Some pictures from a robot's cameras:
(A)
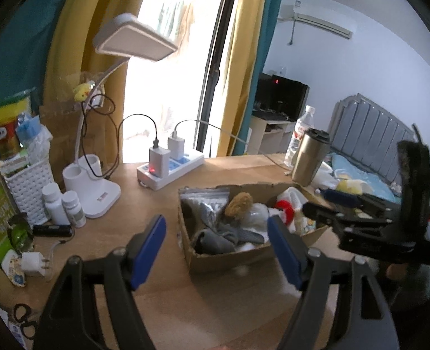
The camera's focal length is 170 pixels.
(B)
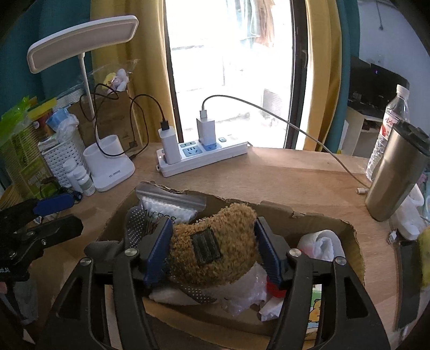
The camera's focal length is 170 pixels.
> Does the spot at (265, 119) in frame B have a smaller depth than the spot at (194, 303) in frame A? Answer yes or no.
No
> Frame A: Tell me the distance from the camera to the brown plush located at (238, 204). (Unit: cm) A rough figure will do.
26
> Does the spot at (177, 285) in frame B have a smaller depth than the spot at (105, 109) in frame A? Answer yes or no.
Yes
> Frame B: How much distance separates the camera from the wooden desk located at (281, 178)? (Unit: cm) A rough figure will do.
29
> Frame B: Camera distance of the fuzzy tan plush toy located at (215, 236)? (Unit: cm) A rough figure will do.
11
